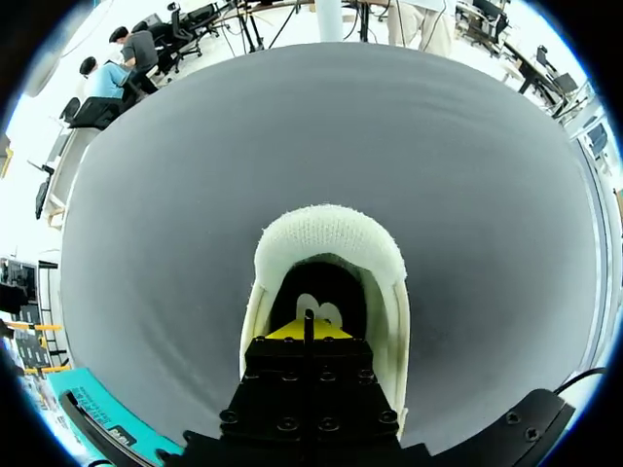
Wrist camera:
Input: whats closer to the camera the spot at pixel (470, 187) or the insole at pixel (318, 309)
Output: The insole at pixel (318, 309).
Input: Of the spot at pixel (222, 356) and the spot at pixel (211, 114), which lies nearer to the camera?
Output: The spot at pixel (222, 356).
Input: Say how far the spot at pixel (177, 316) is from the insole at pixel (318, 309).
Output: 16 centimeters.
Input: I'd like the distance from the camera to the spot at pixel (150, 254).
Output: 19 centimeters.
